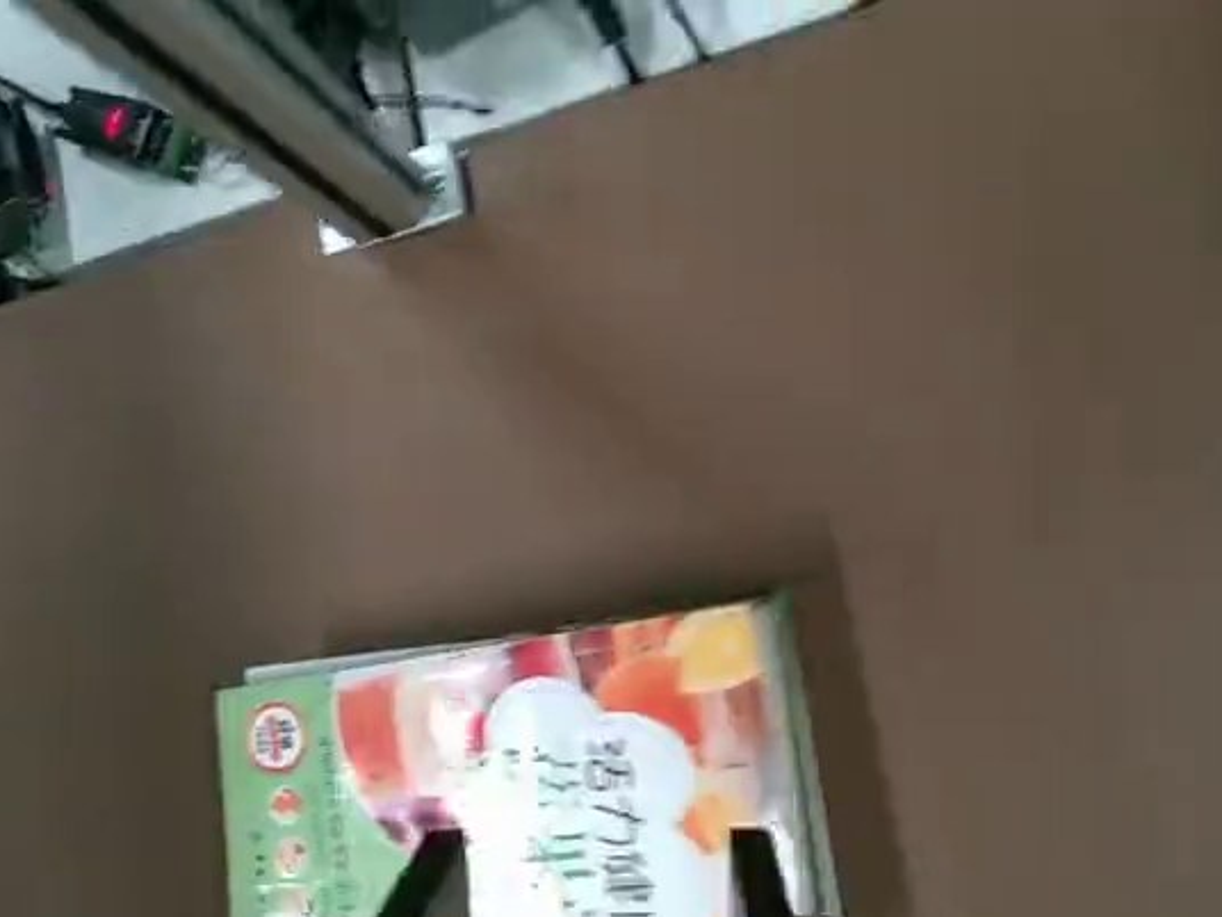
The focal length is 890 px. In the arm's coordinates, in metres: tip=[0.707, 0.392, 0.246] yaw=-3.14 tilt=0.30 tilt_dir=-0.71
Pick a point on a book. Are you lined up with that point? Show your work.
Book: pixel (598, 753)
Going straight down, the gripper lands at: (742, 731)
Offset right in the image ≈ -0.056 m
Offset up in the image ≈ -0.010 m
Image right, in the arm's axes = (cos(yaw), sin(yaw)) = (cos(-3.14), sin(-3.14)) = (-1.000, -0.002)
Image up, in the arm's axes = (-sin(yaw), cos(yaw)) = (0.002, -1.000)
Move = offset right × image right + offset up × image up = -0.056 × (-1.000, -0.002) + (-0.010) × (0.002, -1.000) = (0.056, 0.010) m
New position = tip + move = (0.707, 0.392) + (0.056, 0.010) = (0.763, 0.402) m
Length of the move = √(0.056² + 0.010²) = 0.057 m
Lined up (within 0.02 m)? 0.057 ≥ 0.02, so no
